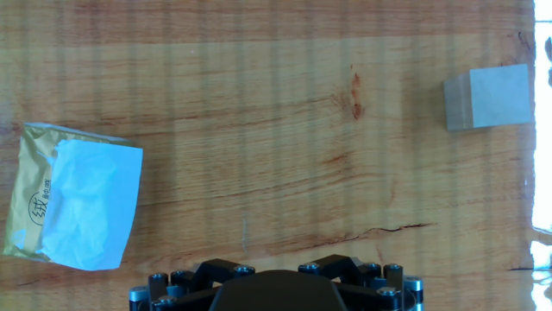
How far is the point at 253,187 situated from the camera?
1.475 ft

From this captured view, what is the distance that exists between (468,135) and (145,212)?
1.256 ft

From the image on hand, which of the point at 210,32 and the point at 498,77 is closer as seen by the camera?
the point at 498,77

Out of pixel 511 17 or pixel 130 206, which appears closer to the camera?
pixel 130 206

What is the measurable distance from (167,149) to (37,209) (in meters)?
0.140

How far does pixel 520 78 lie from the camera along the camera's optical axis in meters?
0.391

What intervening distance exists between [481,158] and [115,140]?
0.407m

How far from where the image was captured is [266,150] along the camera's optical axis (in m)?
0.449

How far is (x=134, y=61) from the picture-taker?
17.49 inches

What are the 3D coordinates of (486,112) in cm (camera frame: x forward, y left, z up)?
(39.0, -20.7, 4.8)

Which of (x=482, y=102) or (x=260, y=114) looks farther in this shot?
(x=260, y=114)

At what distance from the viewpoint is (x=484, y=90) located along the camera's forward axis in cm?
39.0

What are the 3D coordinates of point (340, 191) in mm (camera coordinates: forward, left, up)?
(451, -71, -35)

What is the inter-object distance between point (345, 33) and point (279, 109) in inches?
4.54

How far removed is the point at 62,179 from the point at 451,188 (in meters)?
0.417

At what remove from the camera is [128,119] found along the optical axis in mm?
445

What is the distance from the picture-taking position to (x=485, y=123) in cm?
39.0

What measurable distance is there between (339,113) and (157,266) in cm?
27.3

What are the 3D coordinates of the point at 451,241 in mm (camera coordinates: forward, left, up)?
(454, -200, -93)

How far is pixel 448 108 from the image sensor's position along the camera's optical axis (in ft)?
1.460

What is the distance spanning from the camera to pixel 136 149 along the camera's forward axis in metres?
0.416
